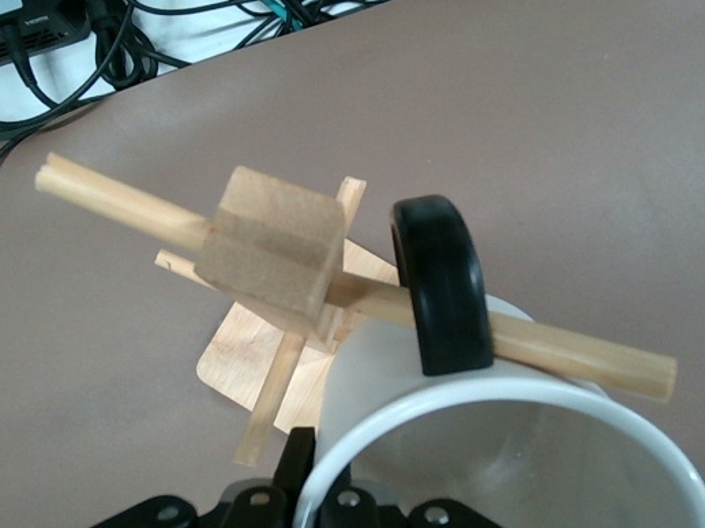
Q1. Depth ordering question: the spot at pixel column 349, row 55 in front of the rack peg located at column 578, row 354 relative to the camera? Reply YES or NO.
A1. NO

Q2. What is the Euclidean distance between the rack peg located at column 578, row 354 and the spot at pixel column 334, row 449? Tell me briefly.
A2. ~6.2 cm

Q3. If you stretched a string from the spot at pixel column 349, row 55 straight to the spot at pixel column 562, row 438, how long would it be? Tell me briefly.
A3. roughly 38.8 cm

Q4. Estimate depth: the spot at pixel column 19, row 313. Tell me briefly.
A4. Roughly 45.1 cm.

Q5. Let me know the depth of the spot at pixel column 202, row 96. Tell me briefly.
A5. 46.9 cm or so.

